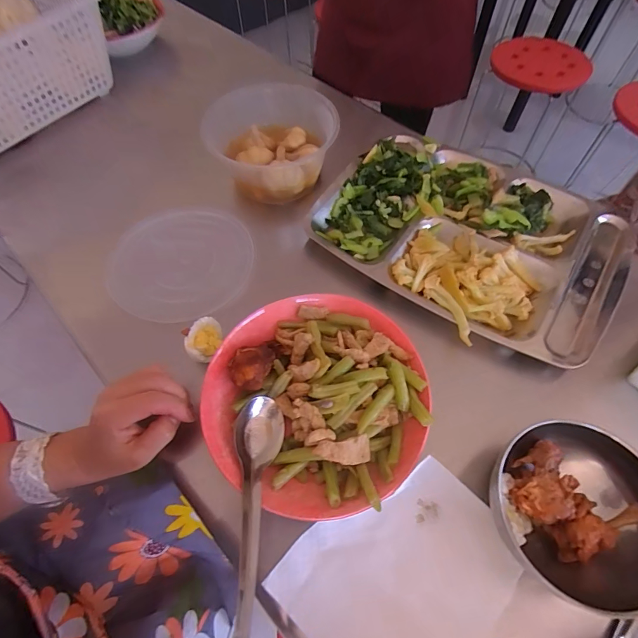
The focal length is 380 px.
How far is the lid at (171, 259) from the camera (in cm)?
46.0
